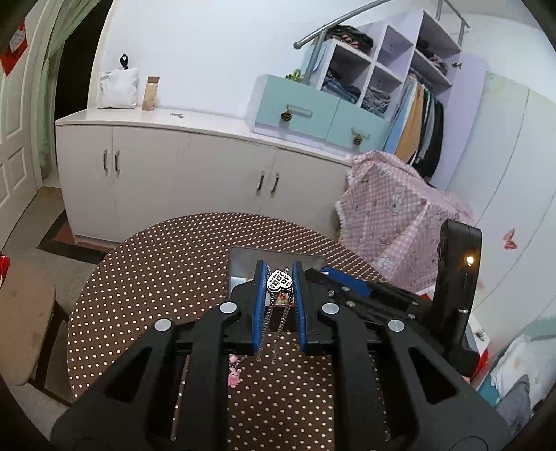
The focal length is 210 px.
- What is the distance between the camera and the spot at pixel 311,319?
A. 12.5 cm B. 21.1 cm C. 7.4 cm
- C. 7.4 cm
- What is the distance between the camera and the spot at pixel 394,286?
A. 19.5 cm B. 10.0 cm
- A. 19.5 cm
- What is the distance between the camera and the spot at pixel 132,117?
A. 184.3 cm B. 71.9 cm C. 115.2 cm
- B. 71.9 cm
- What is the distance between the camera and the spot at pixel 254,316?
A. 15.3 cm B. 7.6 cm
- B. 7.6 cm
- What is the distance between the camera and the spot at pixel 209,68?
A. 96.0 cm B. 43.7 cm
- A. 96.0 cm
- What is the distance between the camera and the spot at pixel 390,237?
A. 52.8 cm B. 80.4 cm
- B. 80.4 cm
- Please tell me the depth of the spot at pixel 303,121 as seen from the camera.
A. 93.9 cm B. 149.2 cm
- A. 93.9 cm
